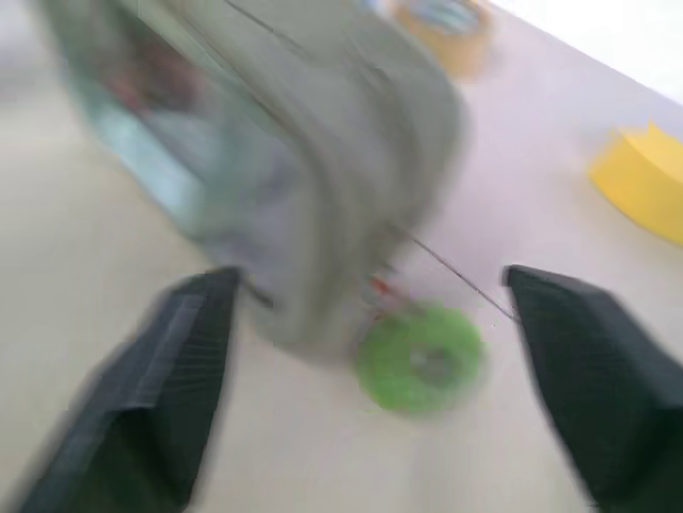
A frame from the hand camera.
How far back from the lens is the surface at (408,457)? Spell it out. Twenty-one centimetres.
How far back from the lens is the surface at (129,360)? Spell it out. Six centimetres.
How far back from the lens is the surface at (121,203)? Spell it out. Twenty-nine centimetres.
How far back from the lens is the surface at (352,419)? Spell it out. Twenty-two centimetres.
